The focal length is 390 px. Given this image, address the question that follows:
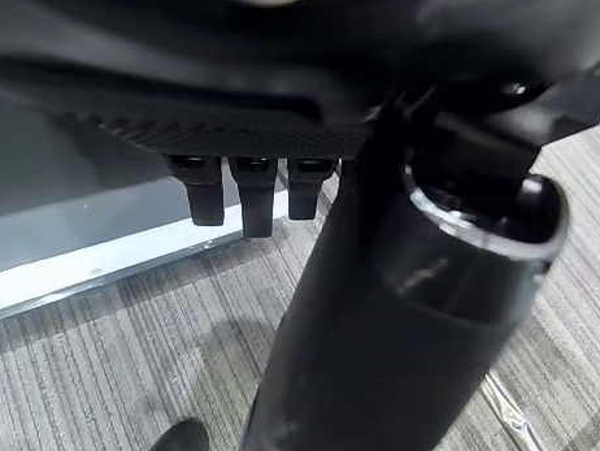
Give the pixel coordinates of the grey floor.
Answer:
(22, 424)

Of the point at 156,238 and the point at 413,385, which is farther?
the point at 156,238

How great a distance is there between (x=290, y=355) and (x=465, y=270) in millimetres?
44

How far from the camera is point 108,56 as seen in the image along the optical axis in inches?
2.18

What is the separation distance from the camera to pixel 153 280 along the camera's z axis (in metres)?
0.57

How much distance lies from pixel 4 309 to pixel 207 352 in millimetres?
242

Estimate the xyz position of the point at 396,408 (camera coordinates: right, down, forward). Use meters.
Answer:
(0.018, 0.034, 0.073)

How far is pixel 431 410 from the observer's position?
71 mm

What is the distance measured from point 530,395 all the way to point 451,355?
2.391 feet

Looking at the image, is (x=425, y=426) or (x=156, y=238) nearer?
(x=425, y=426)

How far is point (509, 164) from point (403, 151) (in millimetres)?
17

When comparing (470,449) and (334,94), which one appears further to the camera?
(470,449)

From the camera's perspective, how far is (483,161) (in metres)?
0.06

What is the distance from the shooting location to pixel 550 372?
67.4cm

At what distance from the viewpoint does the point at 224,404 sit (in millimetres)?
519

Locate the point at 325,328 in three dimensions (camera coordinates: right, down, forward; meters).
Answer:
(0.005, 0.020, 0.075)

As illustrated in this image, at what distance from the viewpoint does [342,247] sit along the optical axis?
0.234ft

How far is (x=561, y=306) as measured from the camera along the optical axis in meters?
0.75
